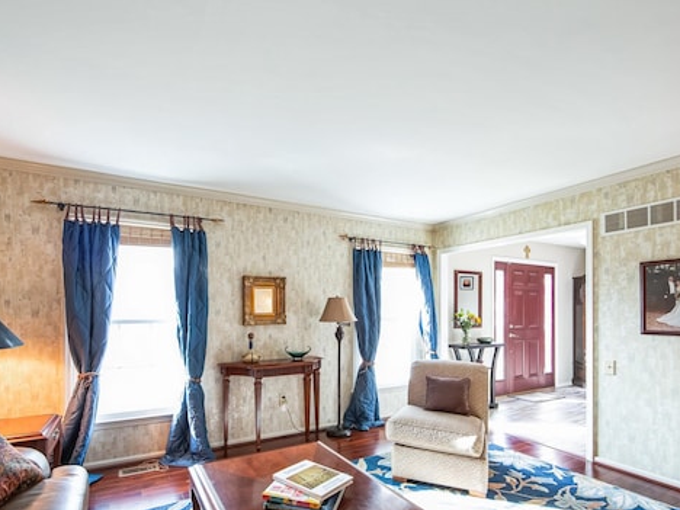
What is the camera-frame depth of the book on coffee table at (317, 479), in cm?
187.5
